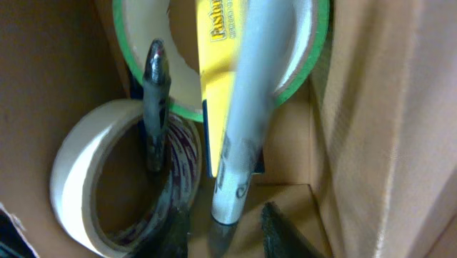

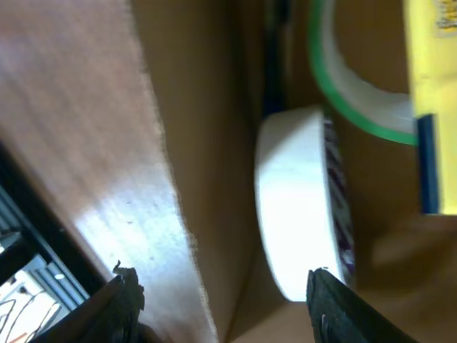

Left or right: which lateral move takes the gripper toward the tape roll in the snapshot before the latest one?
Left.

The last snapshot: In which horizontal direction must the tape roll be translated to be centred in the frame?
Left.

